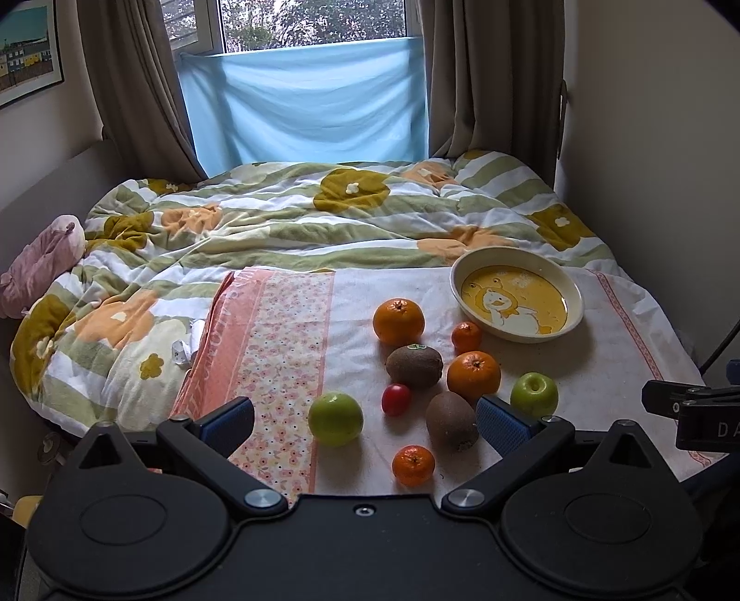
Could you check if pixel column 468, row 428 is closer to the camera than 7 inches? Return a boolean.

false

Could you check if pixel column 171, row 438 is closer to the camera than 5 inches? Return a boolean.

true

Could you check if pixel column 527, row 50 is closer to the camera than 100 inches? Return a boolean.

true

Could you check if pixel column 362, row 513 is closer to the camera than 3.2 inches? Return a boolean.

true

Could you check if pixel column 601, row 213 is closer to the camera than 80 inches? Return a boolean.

true

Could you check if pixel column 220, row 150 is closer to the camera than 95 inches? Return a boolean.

true

